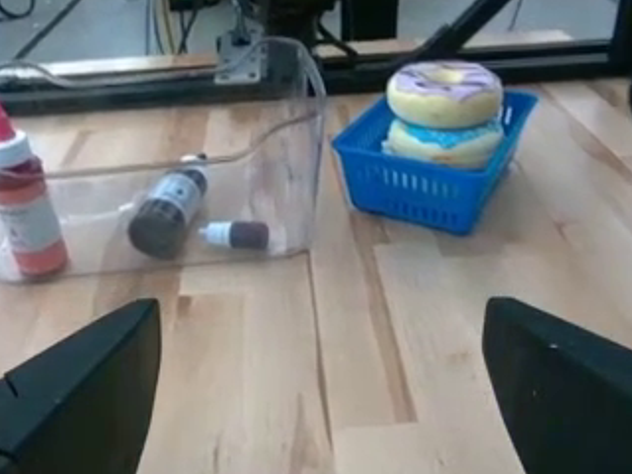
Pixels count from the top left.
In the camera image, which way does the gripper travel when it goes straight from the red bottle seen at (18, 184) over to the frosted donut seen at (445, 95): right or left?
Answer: right
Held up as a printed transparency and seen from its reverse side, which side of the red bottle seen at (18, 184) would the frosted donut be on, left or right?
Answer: left
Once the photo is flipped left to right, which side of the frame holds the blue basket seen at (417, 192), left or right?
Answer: left
